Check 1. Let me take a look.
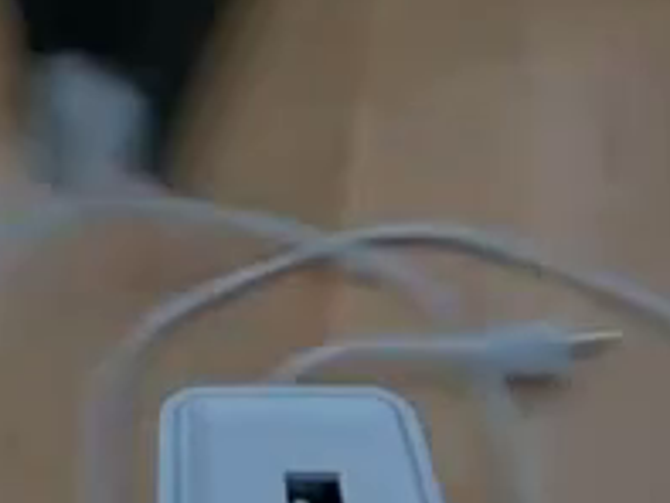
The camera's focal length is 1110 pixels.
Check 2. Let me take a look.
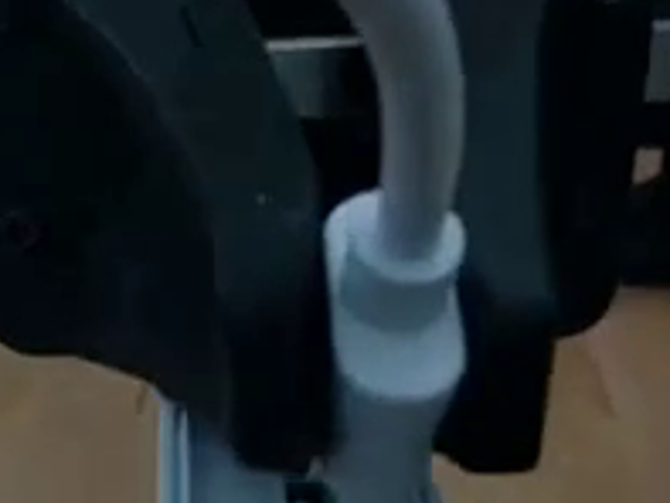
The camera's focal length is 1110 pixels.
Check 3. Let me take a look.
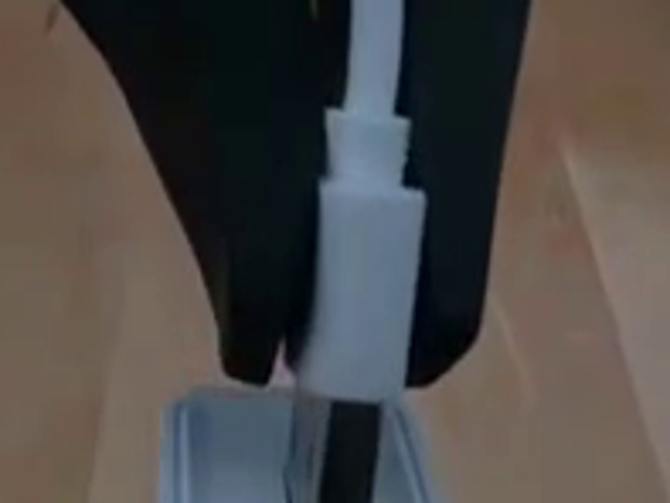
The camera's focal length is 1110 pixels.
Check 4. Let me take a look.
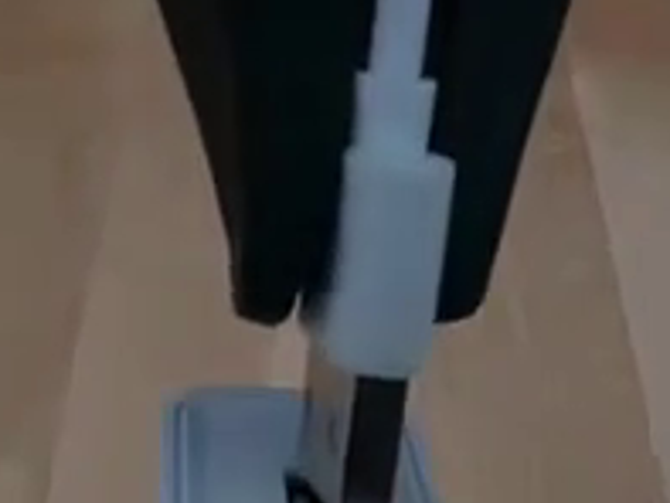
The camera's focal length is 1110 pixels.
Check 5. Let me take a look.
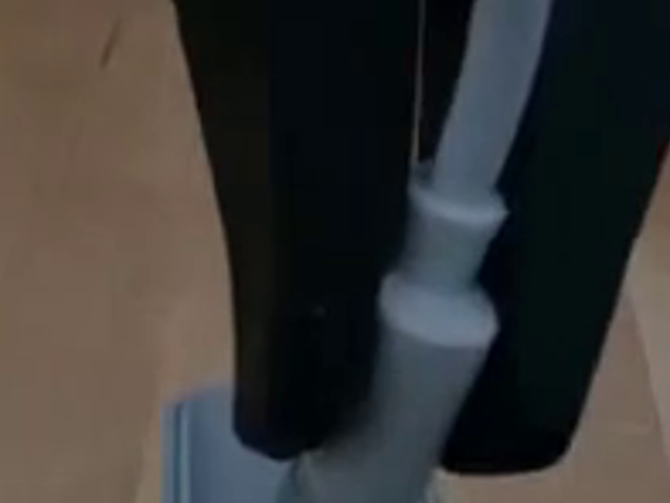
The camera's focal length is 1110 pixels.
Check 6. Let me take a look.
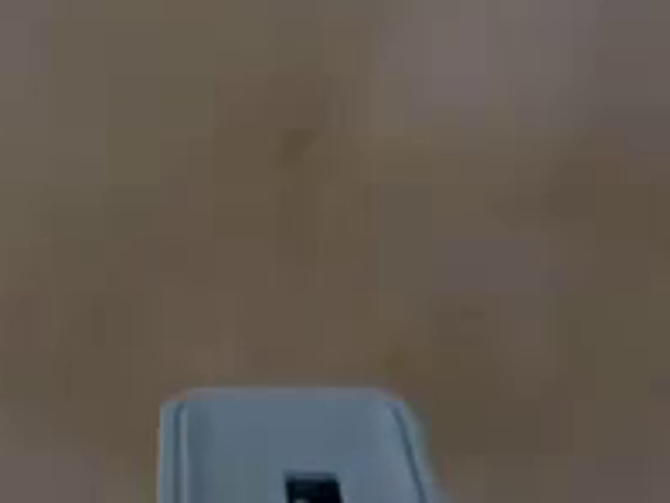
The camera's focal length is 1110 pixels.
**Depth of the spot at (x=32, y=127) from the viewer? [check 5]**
0.363 metres

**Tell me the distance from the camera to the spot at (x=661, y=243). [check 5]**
0.362 metres

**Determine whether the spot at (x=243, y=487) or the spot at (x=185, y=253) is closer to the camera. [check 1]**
the spot at (x=243, y=487)

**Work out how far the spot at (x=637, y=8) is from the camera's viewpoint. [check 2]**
0.135 metres

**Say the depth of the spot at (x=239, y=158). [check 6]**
0.115 metres

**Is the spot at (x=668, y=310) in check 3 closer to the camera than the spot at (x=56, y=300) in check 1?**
nope

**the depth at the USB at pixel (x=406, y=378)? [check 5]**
0.072 metres

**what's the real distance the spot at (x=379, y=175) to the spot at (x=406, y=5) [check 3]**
0.015 metres

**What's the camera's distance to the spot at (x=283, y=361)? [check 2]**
0.082 metres

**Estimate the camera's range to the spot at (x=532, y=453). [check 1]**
0.225 metres

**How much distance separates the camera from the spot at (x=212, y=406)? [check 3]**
0.105 metres

